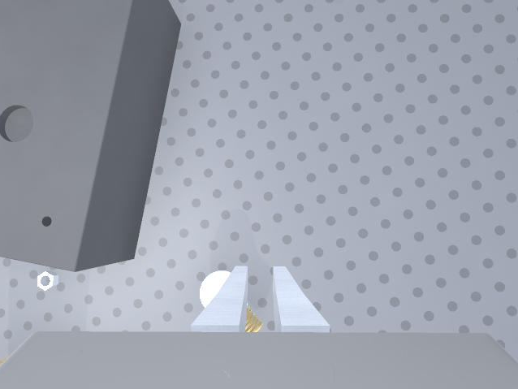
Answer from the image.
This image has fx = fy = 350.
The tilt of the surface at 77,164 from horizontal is 0 degrees.
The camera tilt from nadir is 7 degrees.
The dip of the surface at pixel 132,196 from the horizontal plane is 90 degrees.
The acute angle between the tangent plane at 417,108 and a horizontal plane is 0 degrees.
